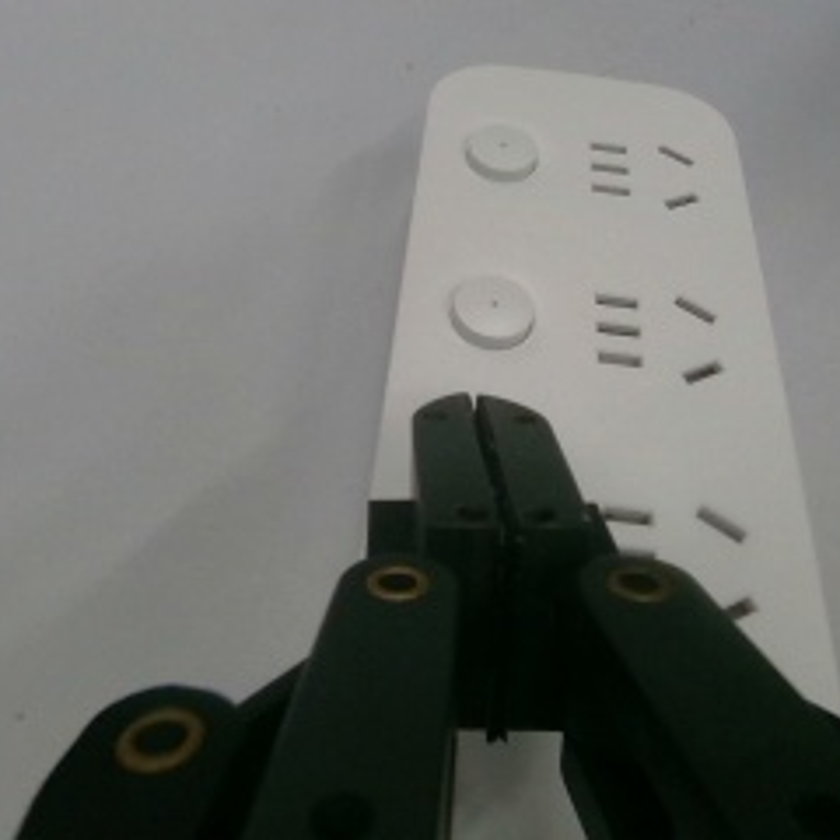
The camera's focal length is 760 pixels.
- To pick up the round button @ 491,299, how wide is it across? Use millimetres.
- 14 millimetres
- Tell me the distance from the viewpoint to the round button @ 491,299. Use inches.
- 5.1 inches
